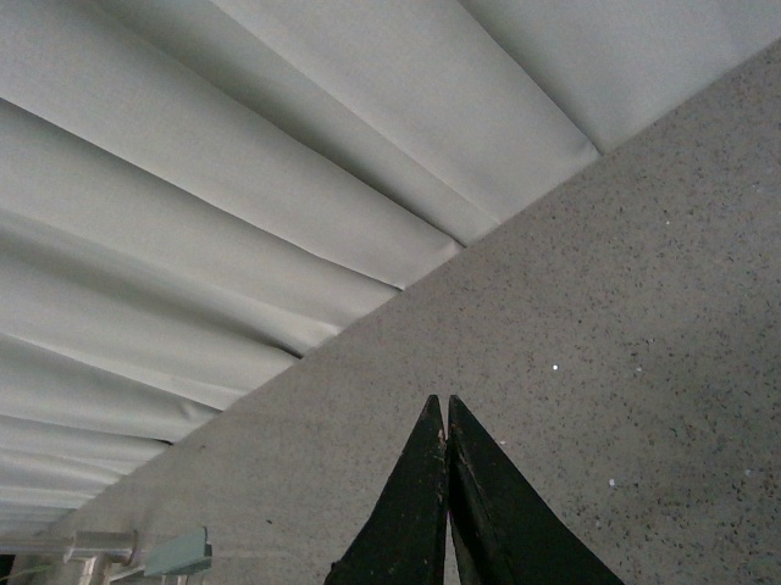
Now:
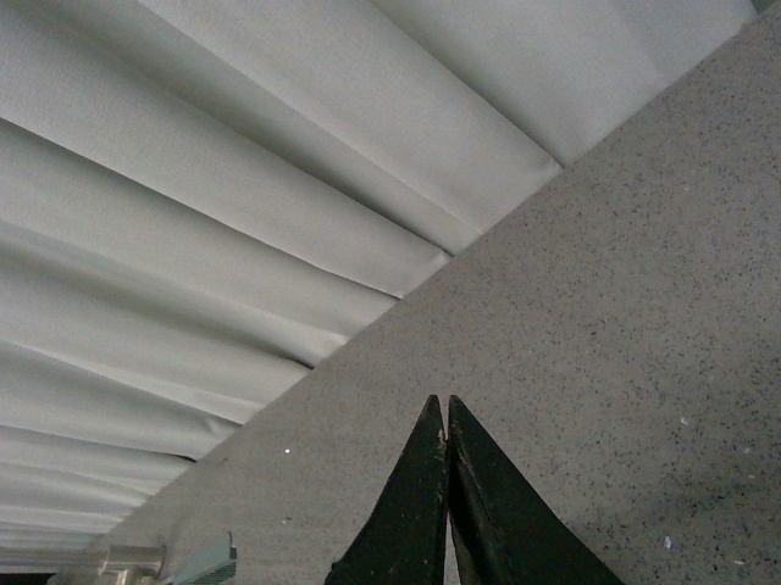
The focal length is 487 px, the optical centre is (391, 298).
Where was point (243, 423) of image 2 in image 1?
[223, 409]
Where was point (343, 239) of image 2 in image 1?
[343, 223]
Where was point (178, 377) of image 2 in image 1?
[152, 363]
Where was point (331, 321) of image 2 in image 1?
[324, 310]
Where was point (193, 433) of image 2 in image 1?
[169, 417]
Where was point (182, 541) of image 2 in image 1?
[155, 529]
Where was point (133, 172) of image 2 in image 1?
[92, 134]
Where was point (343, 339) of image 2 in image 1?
[335, 329]
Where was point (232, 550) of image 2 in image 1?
[207, 547]
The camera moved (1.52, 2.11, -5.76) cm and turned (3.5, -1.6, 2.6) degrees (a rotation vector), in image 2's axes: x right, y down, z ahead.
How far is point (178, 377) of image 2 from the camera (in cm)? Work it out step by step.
Same point in image 1: (152, 363)
Lens distortion: small
Corrected for the turn = (152, 363) rotated by (-3.5, 1.6, -2.6) degrees = (170, 403)
Disparity in y = 403 − 377 = 26 px
Pixels from centre = 403 − 298 = 105 px
Depth = (focal length × move down − pixels from centre × move ahead) / disparity = (487 × 2.11 − 105 × (-5.76)) / 26 = (1027.57 − (-604.8)) / 26 = 1632.37 / 26 = 62.8 cm
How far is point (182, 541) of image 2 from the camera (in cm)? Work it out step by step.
Same point in image 1: (155, 529)
Lens distortion: small
Corrected for the turn = (155, 529) rotated by (-3.5, 1.6, -2.6) degrees = (176, 574)
Disparity in y = 574 − 541 = 33 px
Pixels from centre = 574 − 298 = 276 px
Depth = (focal length × move down − pixels from centre × move ahead) / disparity = (487 × 2.11 − 276 × (-5.76)) / 33 = (1027.57 − (-1589.76)) / 33 = 2617.33 / 33 = 79.3 cm
